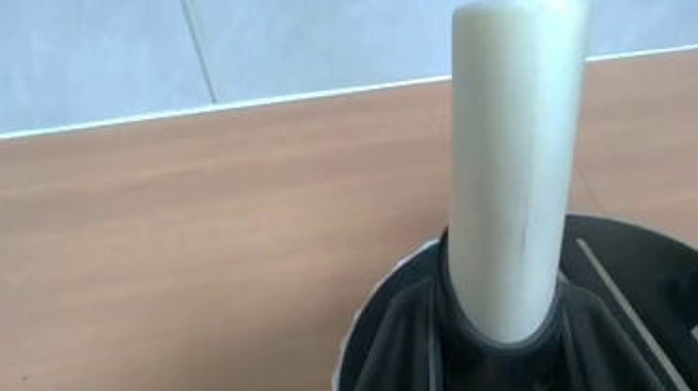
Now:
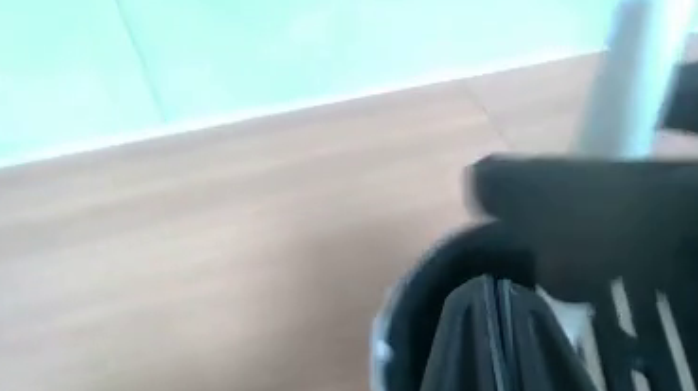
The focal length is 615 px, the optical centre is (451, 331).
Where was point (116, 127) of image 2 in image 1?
[164, 101]
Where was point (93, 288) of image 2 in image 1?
[125, 263]
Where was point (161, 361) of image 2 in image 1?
[185, 345]
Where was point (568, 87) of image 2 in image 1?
[632, 84]
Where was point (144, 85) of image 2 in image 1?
[194, 60]
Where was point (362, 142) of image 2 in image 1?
[410, 130]
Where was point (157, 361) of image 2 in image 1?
[182, 345]
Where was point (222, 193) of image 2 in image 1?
[263, 175]
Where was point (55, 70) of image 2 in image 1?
[107, 40]
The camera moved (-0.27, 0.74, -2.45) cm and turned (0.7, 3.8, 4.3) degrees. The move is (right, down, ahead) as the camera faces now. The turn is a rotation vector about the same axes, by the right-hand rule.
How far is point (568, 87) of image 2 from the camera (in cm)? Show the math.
Same point in image 1: (632, 84)
Lens distortion: small
Without the rotation = (632, 84) rotated by (-0.7, -3.8, -4.3) degrees = (570, 85)
Parallax in x = 570 − 568 = 2 px, too small to triangulate
Depth ≈ 64.8 cm
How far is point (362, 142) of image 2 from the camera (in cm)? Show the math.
Same point in image 1: (410, 130)
Lens distortion: small
Without the rotation = (410, 130) rotated by (-0.7, -3.8, -4.3) degrees = (354, 142)
Parallax in x = 354 − 362 = -8 px, too small to triangulate
Depth ≈ 57.3 cm
